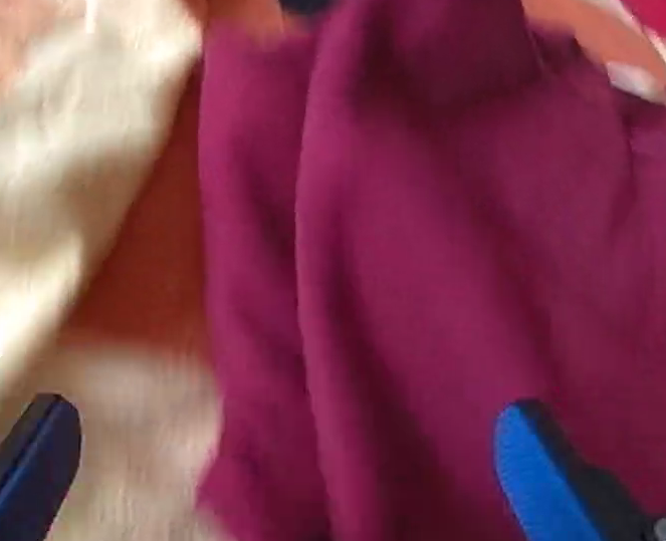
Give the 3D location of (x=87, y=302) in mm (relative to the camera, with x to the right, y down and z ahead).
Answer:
(-67, 9, 160)

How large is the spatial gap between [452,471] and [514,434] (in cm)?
5.8

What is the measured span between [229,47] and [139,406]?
11.1cm

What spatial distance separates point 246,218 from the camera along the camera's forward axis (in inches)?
6.79

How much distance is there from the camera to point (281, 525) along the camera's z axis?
145 millimetres

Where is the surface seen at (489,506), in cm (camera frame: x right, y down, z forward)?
(4.4, 6.5, 15.8)

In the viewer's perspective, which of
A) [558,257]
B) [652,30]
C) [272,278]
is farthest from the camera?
[652,30]

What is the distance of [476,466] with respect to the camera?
0.520 ft

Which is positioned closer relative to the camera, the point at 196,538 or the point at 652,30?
the point at 196,538

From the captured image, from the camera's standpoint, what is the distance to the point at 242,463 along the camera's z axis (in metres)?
0.15

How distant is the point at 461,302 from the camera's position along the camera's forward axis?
0.17 metres

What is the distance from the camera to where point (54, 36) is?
0.18 meters

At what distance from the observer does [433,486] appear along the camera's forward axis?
0.509 feet

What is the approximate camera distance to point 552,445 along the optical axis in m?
0.10

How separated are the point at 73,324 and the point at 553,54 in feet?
0.72

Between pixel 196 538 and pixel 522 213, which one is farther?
pixel 522 213

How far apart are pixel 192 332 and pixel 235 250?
28 mm

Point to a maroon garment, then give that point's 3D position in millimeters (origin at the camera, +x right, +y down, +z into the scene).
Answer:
[563, 275], at (76, 2, 194)
